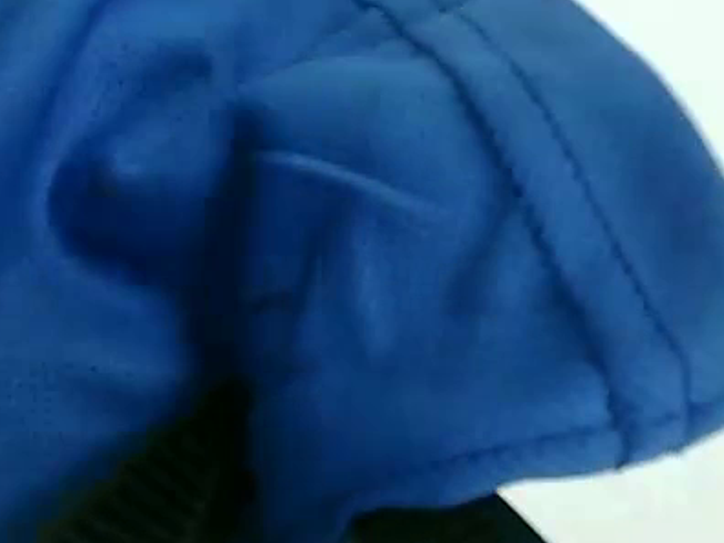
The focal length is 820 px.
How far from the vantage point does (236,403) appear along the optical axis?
0.407 ft

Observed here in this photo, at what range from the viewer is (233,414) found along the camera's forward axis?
122 millimetres

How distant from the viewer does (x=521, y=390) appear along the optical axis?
0.10 metres

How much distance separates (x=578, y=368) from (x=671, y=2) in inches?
6.50

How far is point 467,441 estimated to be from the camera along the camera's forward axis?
0.10 m

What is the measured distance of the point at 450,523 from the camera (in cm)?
9.9

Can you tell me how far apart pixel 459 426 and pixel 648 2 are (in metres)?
0.17

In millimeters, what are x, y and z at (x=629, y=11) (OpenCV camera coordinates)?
(72, -69, 225)

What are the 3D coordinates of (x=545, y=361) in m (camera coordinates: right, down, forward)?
(0.022, 0.011, 0.099)

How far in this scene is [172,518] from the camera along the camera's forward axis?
9.9cm

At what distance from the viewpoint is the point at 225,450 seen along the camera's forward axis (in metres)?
0.11

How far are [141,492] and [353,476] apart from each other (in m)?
0.03

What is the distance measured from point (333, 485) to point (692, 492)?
16.6cm

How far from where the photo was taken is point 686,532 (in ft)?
0.77

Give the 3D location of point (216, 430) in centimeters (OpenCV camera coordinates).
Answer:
(-2.1, 2.3, 11.8)

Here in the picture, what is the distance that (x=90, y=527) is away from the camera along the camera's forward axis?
95 mm
